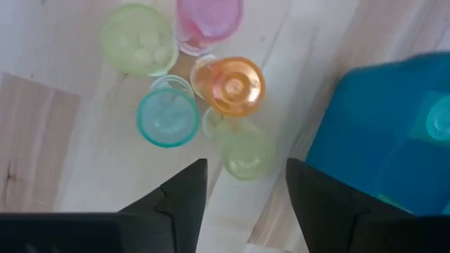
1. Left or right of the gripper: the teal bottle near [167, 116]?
left
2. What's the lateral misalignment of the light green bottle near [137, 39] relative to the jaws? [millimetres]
left 38
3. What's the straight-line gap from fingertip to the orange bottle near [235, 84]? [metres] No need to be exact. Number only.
0.04
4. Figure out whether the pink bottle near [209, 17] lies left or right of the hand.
left
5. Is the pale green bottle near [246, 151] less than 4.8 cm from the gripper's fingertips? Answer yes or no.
Yes.
